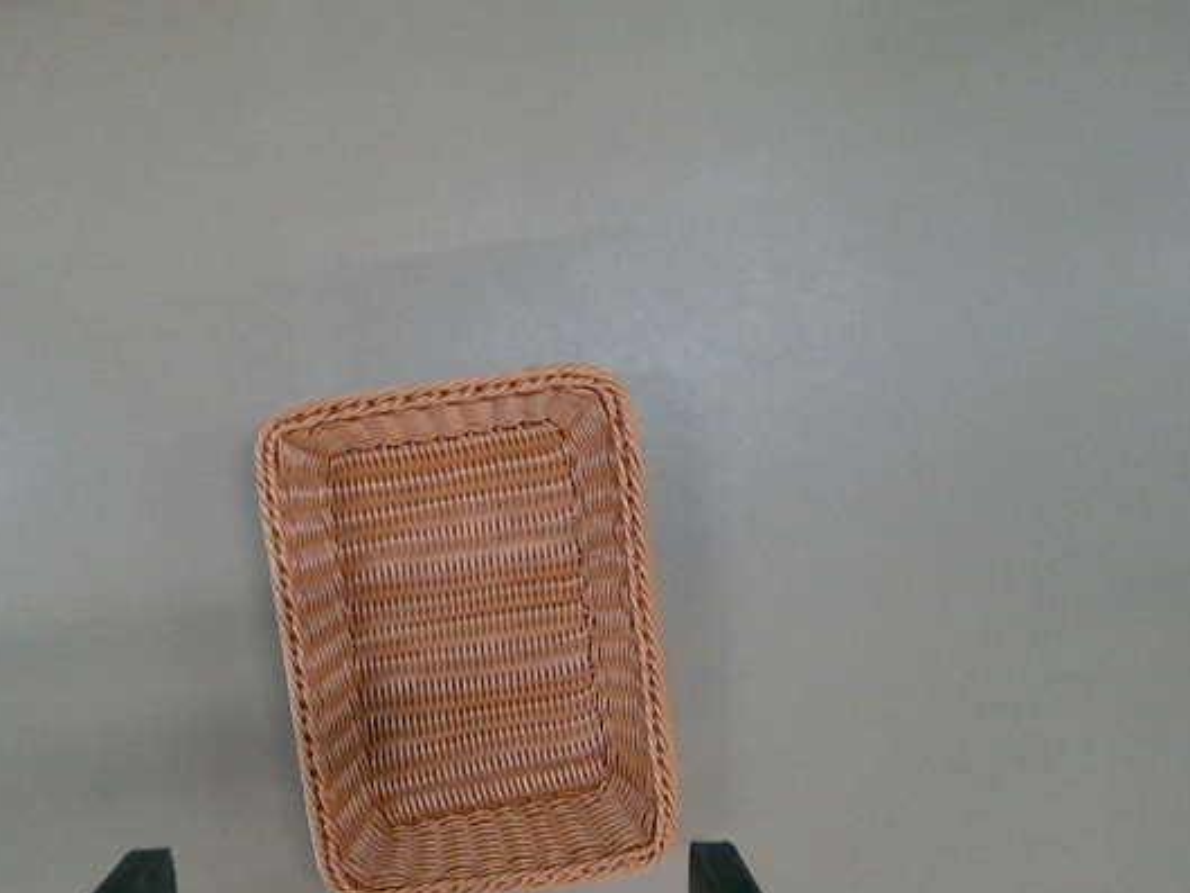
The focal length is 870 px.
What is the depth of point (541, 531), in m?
0.615
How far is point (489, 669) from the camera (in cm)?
62.8
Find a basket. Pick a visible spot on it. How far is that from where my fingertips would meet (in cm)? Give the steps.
Where the fingertips would meet: at (434, 860), depth ≈ 16.4 cm
Basket: at (453, 527), depth ≈ 61.5 cm
Ahead = object depth - fingertip depth = 61.5 - 16.4 = 45.1 cm
Right of the fingertips ≈ -1.6 cm
Down from the fingertips ≈ -7.1 cm
Total distance = √(ahead² + right² + down²) = √(45.1² + (-1.6)² + (-7.1)²) = 45.7 cm
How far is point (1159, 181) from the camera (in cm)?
59.3
